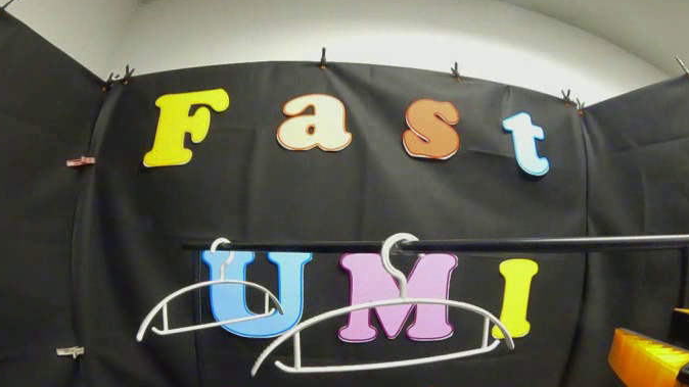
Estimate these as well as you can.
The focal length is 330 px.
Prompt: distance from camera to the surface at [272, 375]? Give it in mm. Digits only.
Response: 805

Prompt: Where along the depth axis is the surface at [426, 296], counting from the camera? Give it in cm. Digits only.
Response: 89.5

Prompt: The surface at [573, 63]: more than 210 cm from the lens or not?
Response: no

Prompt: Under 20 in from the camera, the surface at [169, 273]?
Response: no

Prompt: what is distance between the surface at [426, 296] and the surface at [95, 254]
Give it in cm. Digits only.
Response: 109.2

